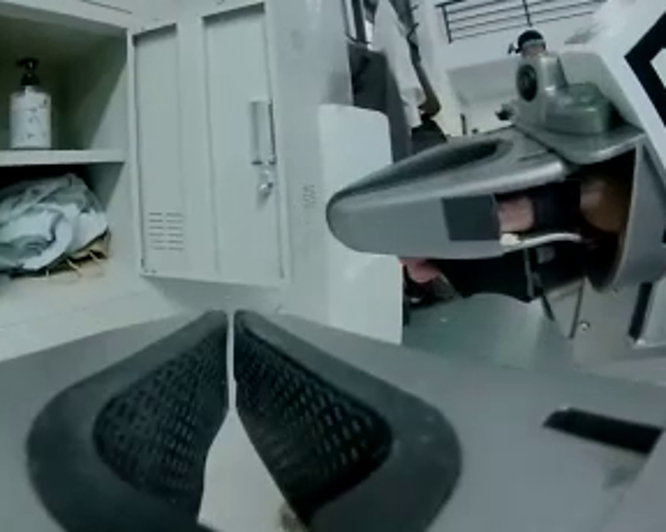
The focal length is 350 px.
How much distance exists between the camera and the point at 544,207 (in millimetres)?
139

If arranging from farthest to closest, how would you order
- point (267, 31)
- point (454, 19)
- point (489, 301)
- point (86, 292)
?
point (454, 19)
point (489, 301)
point (86, 292)
point (267, 31)

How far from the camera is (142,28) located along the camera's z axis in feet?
1.37

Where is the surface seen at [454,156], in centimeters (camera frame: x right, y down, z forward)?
(6.5, -5.4, 18.0)

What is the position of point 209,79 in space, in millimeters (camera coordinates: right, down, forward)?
(-176, -272, 443)

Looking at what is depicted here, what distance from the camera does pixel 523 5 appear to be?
4684mm

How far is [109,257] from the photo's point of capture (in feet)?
1.95

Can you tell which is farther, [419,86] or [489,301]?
[489,301]

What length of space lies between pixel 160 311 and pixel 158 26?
1.633 feet

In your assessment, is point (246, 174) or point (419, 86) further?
point (419, 86)

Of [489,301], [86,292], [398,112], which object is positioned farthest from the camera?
[489,301]

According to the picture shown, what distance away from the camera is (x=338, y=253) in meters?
1.13

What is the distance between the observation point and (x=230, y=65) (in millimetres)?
434

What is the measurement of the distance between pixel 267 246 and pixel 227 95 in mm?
231

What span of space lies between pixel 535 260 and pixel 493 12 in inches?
266.22

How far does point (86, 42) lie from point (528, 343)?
6.486 feet

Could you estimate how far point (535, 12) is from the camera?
4.66 meters

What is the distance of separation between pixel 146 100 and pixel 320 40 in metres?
0.84

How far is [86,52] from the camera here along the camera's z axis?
43.9 centimetres

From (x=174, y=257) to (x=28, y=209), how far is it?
0.877ft

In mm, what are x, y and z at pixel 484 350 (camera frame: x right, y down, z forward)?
(677, 394, 1666)

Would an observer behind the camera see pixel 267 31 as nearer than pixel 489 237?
No

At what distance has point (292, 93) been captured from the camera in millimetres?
859
